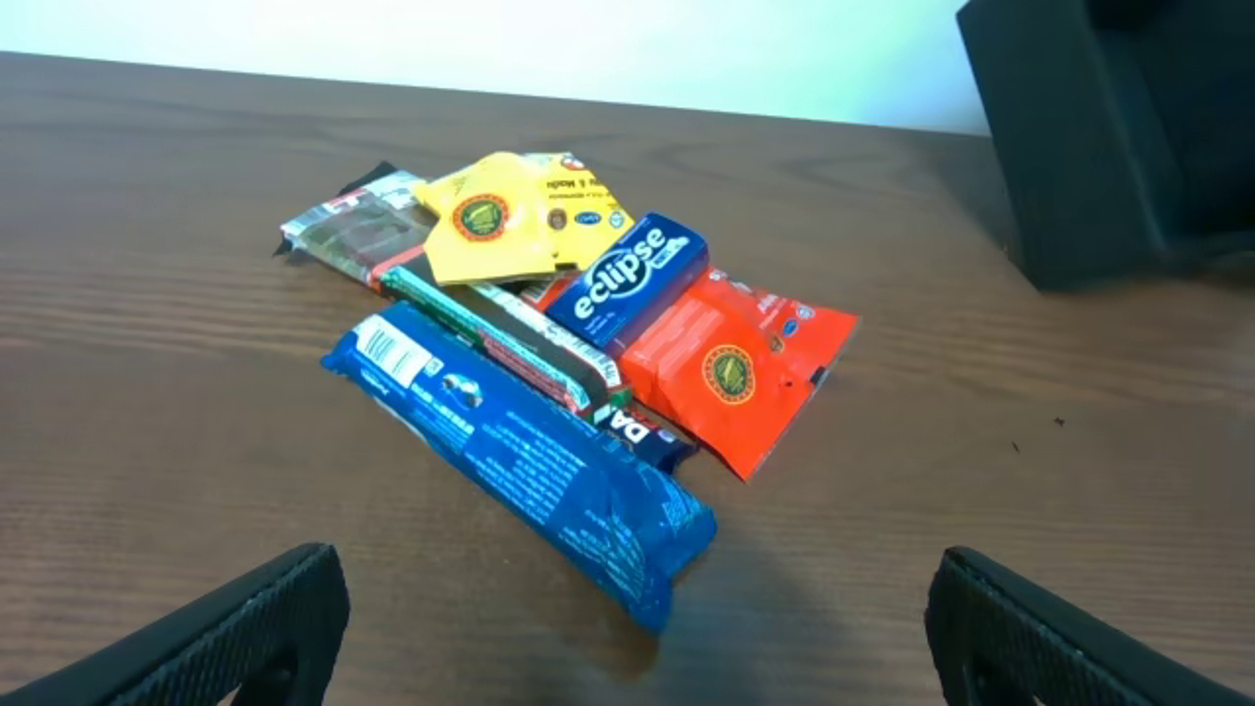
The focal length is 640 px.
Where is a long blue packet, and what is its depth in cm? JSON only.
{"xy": [595, 499], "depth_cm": 22.8}
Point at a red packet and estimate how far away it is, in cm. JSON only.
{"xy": [726, 365], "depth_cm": 29.5}
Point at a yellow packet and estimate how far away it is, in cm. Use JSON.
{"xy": [524, 206], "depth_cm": 31.2}
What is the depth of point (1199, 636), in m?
0.249
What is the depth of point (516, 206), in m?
0.311
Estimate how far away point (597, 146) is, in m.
0.512
